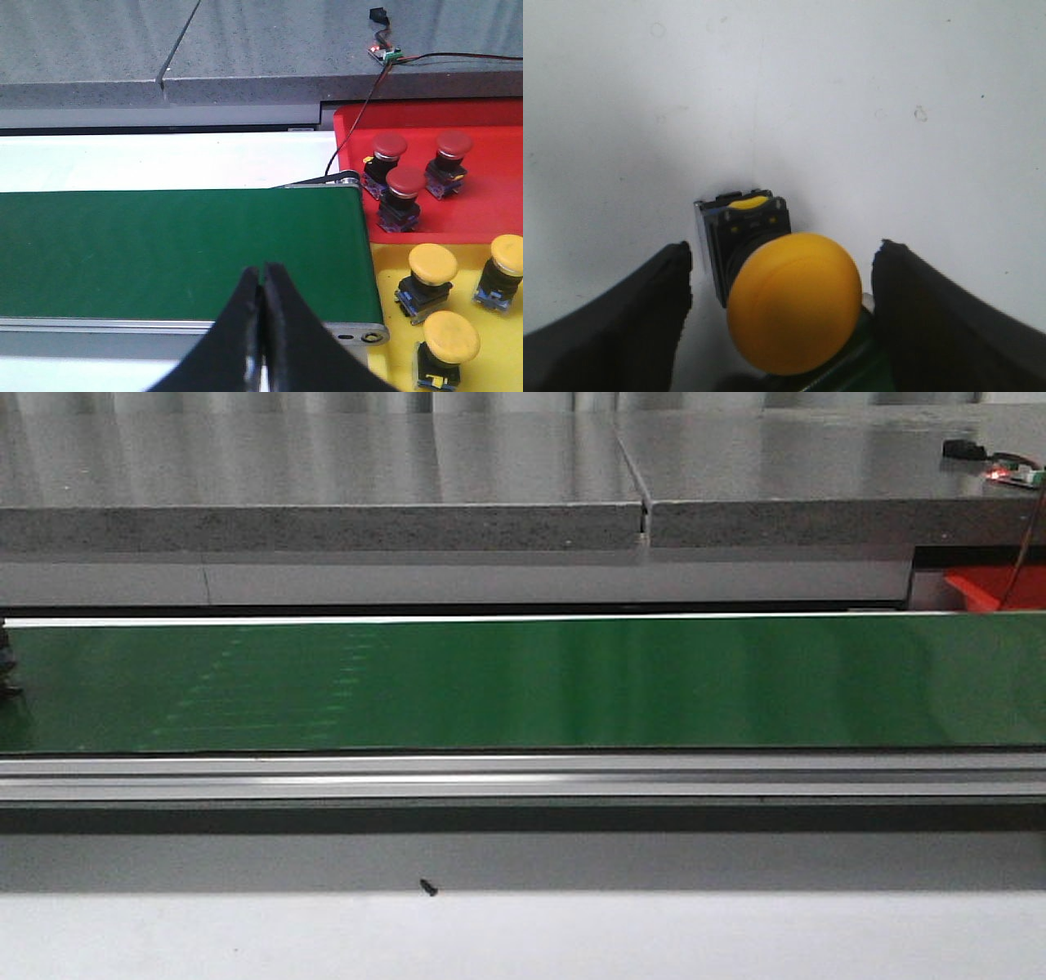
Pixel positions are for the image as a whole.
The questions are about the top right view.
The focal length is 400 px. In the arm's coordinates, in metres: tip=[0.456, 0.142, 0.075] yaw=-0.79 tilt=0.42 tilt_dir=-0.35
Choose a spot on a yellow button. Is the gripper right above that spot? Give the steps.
Yellow button: at (795, 302)
Where the gripper would land: (783, 294)
Gap right in the image ≈ -0.001 m
Gap up in the image ≈ 0.003 m
Image right, in the arm's axes = (cos(yaw), sin(yaw)) = (cos(-0.79), sin(-0.79)) = (0.704, -0.710)
Image up, in the arm's axes = (-sin(yaw), cos(yaw)) = (0.710, 0.704)
Move = gap right × image right + gap up × image up = -0.001 × (0.704, -0.710) + 0.003 × (0.710, 0.704) = (0.001, 0.003) m
Target = tip + move = (0.456, 0.142) + (0.001, 0.003) = (0.457, 0.145) m
Distance to move = √(0.001² + 0.003²) = 0.003 m
Lined up (within 0.02 m)? 0.003 < 0.02, so yes
